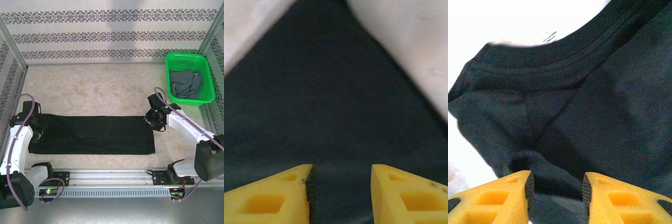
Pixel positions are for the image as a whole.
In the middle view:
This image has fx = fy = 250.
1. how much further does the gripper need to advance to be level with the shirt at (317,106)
The shirt at (317,106) is 2.8 in ahead.
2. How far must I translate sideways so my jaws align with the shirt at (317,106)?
Should be 0.6 in left.
